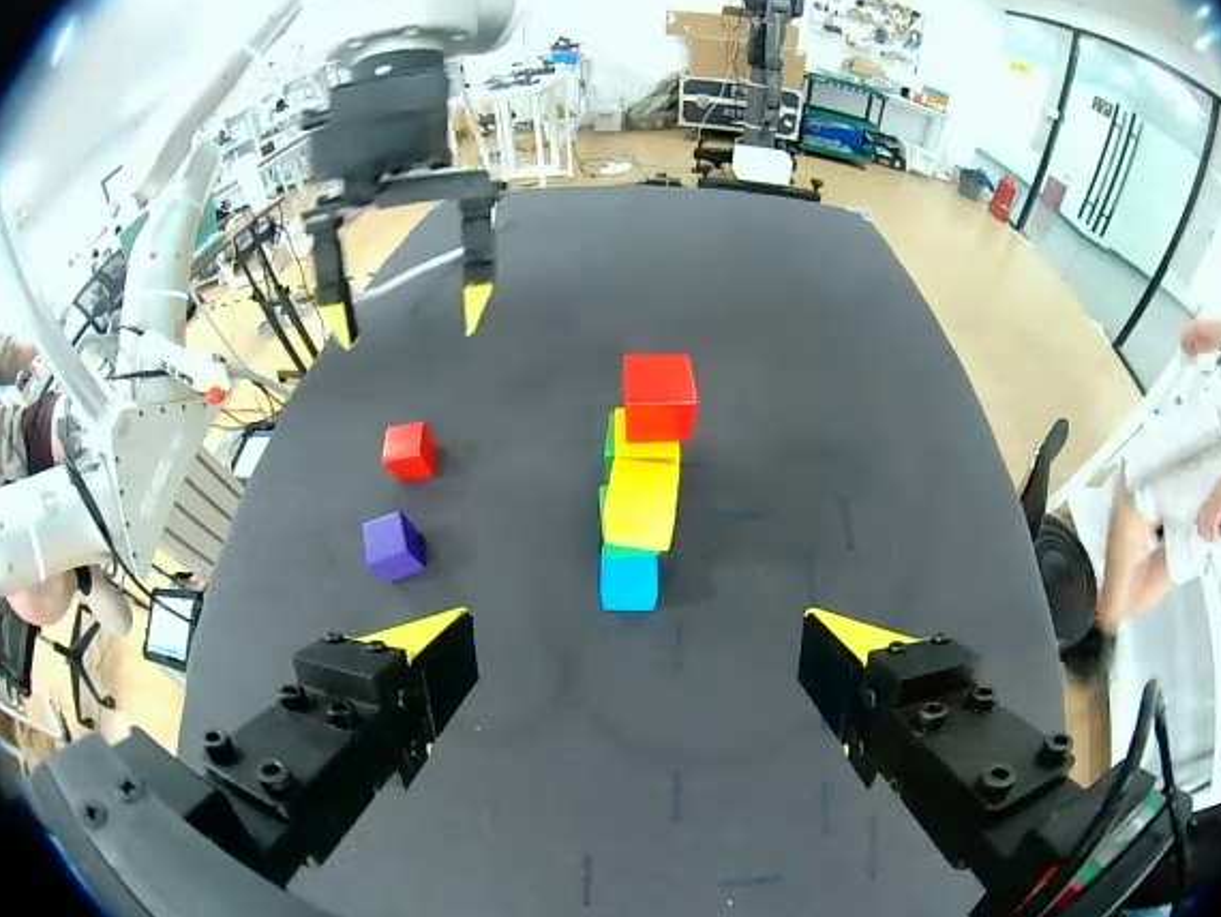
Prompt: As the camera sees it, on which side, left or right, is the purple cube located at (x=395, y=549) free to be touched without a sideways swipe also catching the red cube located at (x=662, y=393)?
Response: Left

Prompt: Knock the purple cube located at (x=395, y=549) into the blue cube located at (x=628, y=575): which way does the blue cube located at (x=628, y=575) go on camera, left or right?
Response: Right

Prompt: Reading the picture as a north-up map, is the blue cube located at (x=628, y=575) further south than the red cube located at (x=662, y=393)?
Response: Yes

